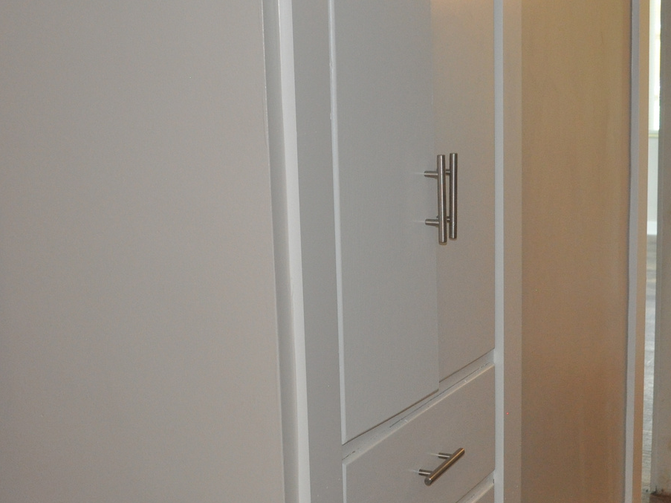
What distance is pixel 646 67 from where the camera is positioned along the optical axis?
3.00 metres

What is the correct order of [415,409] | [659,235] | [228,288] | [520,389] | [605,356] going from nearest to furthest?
[228,288] → [415,409] → [520,389] → [605,356] → [659,235]

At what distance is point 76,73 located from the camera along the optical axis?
1593 millimetres

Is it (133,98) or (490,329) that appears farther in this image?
(490,329)

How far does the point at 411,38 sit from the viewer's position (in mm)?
1779

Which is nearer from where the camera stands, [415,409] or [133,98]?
[133,98]

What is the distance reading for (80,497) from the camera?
5.70 ft

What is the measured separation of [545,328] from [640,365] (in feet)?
2.56

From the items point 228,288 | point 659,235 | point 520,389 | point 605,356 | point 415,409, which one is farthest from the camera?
point 659,235

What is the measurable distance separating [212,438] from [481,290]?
735mm

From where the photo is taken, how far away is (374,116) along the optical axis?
169 cm

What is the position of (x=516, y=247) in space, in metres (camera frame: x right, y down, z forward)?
(0.38, -0.01, 2.26)

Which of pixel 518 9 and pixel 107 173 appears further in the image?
pixel 518 9

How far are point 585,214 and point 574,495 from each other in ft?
2.38

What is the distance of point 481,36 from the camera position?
6.69 ft

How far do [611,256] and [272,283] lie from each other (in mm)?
1674

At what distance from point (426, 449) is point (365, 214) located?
508 millimetres

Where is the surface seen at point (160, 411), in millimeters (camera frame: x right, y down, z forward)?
(-264, 241, 1634)

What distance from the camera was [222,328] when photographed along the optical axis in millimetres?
1557

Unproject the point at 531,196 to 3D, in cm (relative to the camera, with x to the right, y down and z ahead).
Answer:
(43, -12, 237)

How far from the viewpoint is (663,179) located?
3945mm

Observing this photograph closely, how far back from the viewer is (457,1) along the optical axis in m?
1.94

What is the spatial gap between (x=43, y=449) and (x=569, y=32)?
153 cm
